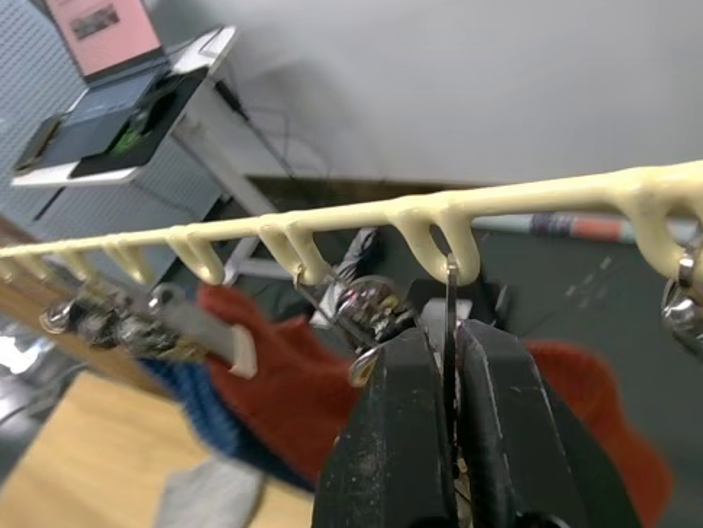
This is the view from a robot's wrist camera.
Q1. depth of pixel <466, 408>
A1. 8.0cm.

Q2. I'd like the distance from the camera to pixel <532, 470>.
A2. 6.1cm.

Q3. what depth is pixel <29, 488> at
A3. 56.9cm.

Q4. How distant is pixel <532, 470> from pixel <221, 514>?
A4. 40.2cm.

Q5. Depth difference? pixel <505, 316> vs. pixel <458, 248>.
A5. 104.8cm.

Q6. How far off is pixel <221, 514> from whoever took this picture?
A6. 41.2cm.

Q7. Where along the depth axis is pixel <102, 489>, counting from the camera?
A7. 51.1cm.

